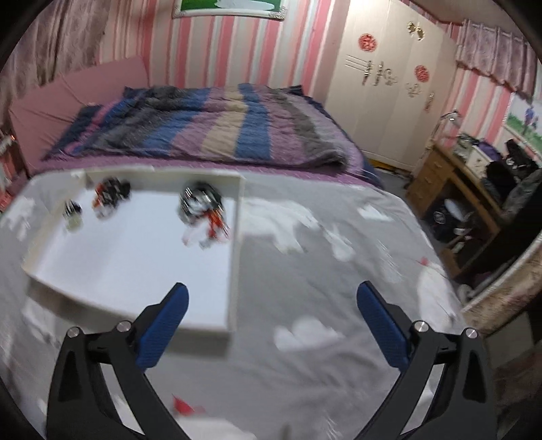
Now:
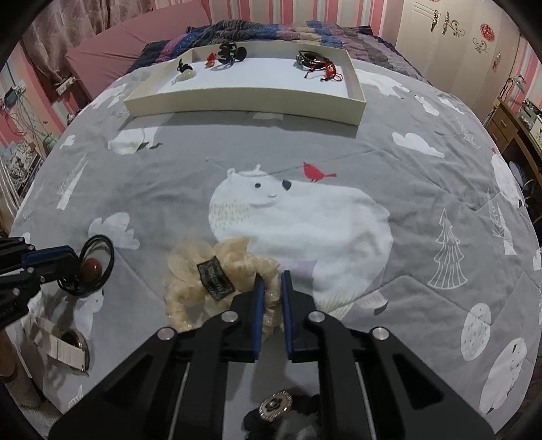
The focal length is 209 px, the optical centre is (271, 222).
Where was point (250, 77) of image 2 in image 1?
[128, 243]
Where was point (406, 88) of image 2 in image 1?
[315, 218]
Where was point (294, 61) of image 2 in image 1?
[178, 203]
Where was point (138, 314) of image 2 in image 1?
out of view
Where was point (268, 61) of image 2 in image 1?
[152, 202]
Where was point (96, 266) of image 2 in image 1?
out of view
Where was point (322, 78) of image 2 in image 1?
[203, 242]
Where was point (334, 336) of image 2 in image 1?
on the gripper
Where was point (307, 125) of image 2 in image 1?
[176, 345]
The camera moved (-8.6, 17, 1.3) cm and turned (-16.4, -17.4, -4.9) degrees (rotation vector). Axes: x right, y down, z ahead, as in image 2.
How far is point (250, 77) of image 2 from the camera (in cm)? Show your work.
Match in image 1: (128, 243)
Lens distortion: too large to triangulate
Depth by eye ≈ 27.4 cm
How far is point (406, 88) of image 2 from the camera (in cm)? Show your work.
Match in image 1: (315, 218)
Lens distortion: too large to triangulate
Depth by eye ≈ 27.4 cm
